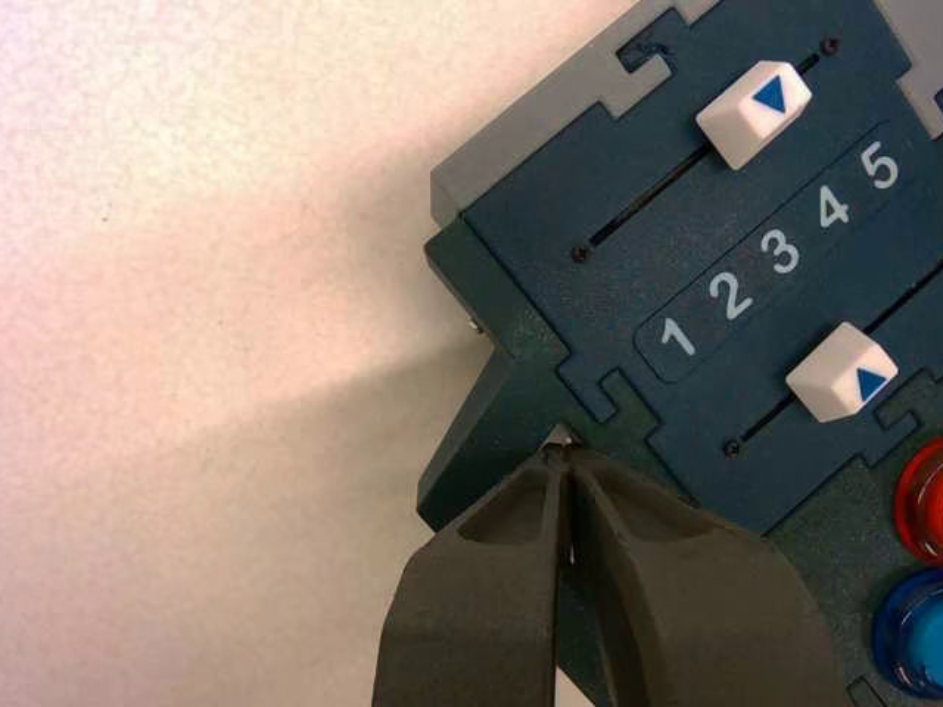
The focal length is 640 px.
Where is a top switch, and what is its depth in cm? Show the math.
Pixel: (761, 103)
Edges: (734, 84), (777, 134)
Size in the image = √((777 − 734)² + (134 − 84)²) = 66 px
Actual size ≈ 1.3 cm
Depth = focal length × actual size / size in the image = 640 × 1.3 / 66 = 12.6 cm
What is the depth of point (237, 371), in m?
0.211
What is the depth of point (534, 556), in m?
0.085
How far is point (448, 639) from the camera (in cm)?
7.0
